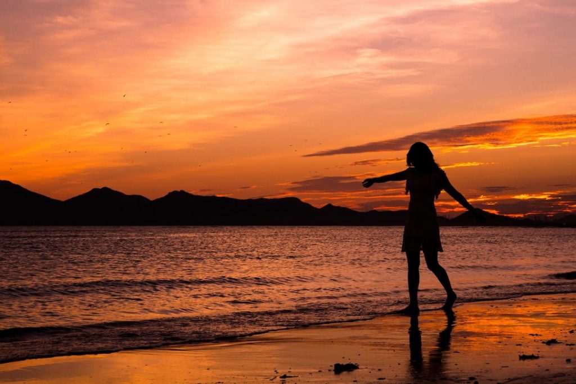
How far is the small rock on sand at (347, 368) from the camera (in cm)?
610.9
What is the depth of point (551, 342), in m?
7.254
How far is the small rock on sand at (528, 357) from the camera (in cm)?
630.9
